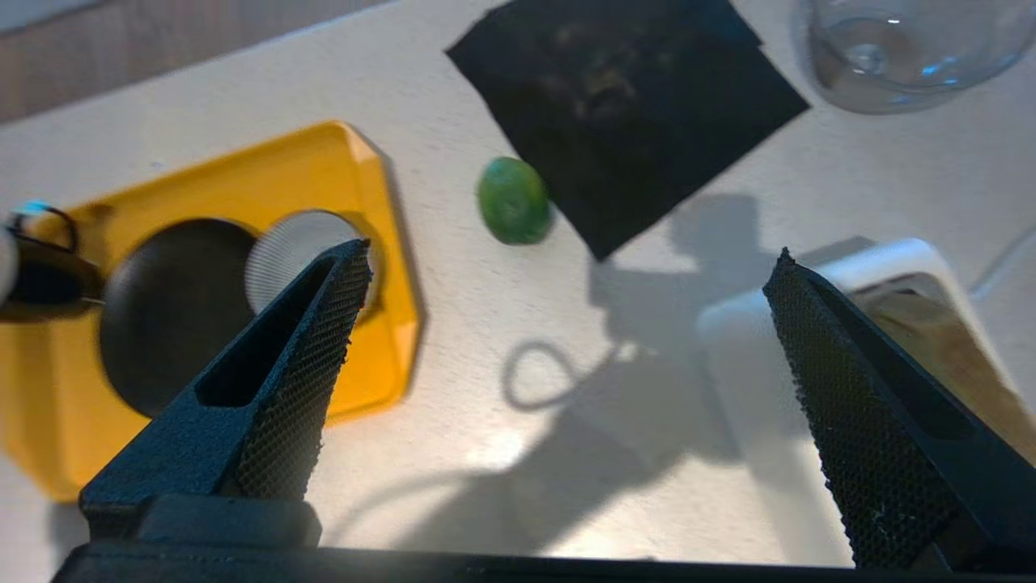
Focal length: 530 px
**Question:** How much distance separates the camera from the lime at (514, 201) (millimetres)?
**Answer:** 440 millimetres.

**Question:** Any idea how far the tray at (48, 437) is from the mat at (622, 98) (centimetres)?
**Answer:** 64.6 centimetres.

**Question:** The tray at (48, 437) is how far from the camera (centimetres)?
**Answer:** 51.4 centimetres.

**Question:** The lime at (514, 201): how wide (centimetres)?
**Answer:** 6.1 centimetres.

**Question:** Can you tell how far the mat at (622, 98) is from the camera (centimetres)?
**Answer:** 48.8 centimetres.

